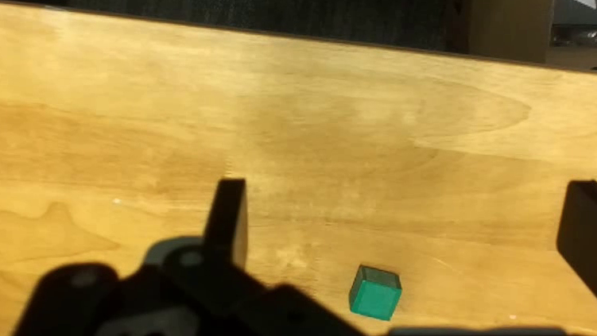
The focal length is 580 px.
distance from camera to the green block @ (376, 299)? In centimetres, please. 48.0 centimetres.
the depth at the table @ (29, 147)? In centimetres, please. 46.8 centimetres.
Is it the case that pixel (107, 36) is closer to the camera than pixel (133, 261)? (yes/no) Yes.
